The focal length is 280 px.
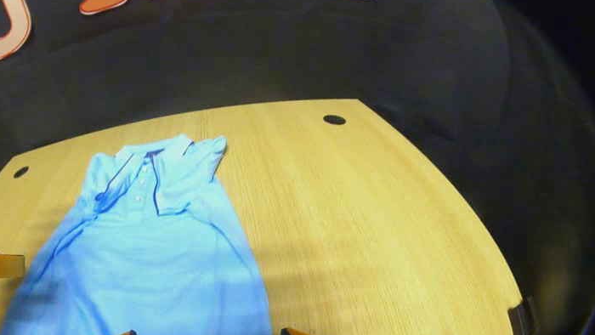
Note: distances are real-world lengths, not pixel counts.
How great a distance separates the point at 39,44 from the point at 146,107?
36.3cm

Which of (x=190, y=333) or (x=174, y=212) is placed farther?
(x=174, y=212)

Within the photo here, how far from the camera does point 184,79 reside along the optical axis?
60.4 centimetres

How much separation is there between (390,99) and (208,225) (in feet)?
2.224

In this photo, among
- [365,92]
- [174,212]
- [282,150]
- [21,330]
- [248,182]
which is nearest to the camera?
[21,330]

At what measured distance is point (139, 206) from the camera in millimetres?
350

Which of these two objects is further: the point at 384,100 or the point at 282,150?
the point at 384,100

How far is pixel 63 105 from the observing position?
0.508 metres

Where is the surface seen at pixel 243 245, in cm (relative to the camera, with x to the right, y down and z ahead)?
(-6.0, 10.1, 29.6)

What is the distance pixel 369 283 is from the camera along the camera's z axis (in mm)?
273

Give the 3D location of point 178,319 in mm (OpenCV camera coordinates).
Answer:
(-107, 168, 208)

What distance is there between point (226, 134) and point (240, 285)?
1.328 ft

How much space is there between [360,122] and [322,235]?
16.18 inches

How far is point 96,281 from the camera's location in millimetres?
223

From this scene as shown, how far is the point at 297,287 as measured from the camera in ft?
0.859

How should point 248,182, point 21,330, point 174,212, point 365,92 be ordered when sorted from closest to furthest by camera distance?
1. point 21,330
2. point 174,212
3. point 248,182
4. point 365,92

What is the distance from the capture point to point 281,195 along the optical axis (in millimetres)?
395

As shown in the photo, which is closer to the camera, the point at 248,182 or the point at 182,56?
the point at 248,182

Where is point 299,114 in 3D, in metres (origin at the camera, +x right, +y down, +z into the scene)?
(0.012, -0.151, 0.679)

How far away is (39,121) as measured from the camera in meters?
0.498

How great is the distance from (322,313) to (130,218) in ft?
0.961

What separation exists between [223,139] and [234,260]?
297mm

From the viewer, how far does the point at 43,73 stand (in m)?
0.421
